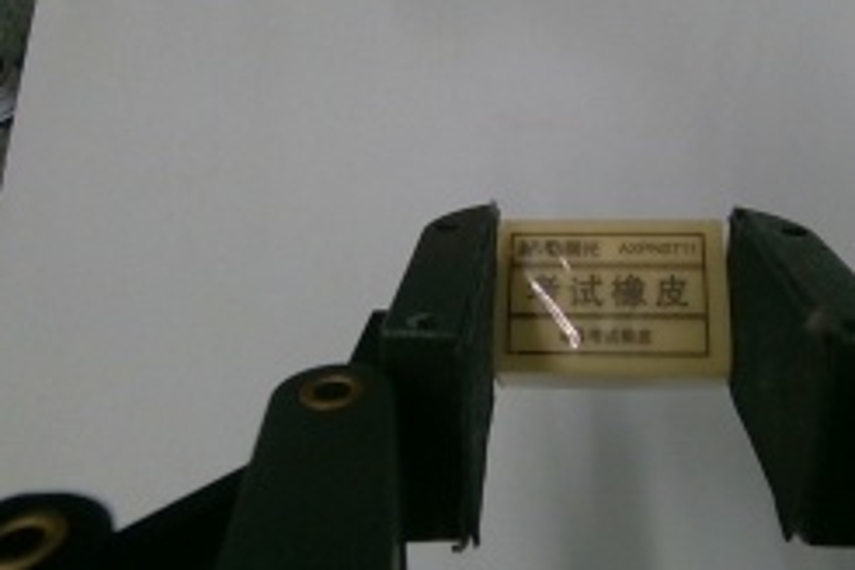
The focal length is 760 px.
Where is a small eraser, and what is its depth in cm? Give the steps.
Position in the image: (613, 286)
Endpoints: (611, 220), (611, 380)
Apparent size = 380 - 220 = 160 px
True size ≈ 1.9 cm
Distance = focal length · true size / apparent size = 760 · 1.9 / 160 = 9.0 cm
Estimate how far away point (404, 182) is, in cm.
17.9
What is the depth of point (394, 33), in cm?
19.6
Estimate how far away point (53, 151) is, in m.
0.186
